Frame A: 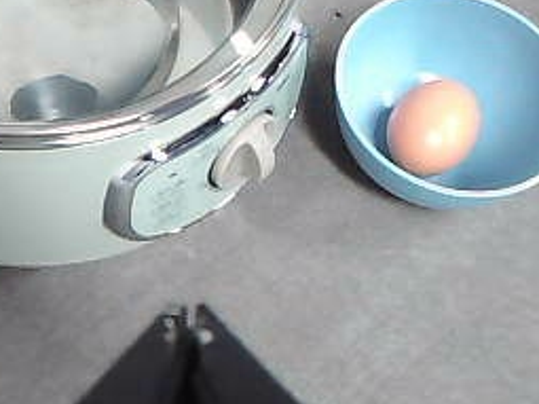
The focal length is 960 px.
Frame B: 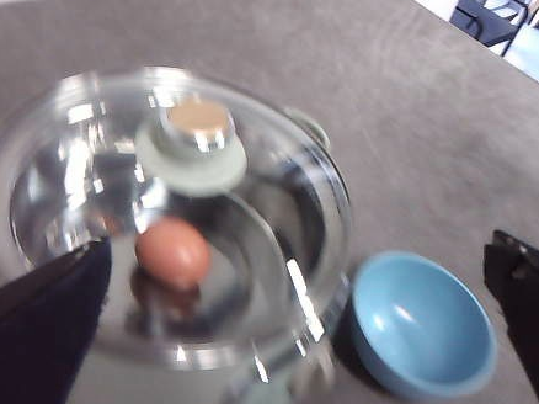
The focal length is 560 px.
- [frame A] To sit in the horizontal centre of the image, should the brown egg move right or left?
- Left.
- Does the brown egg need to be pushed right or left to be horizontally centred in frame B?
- Right.
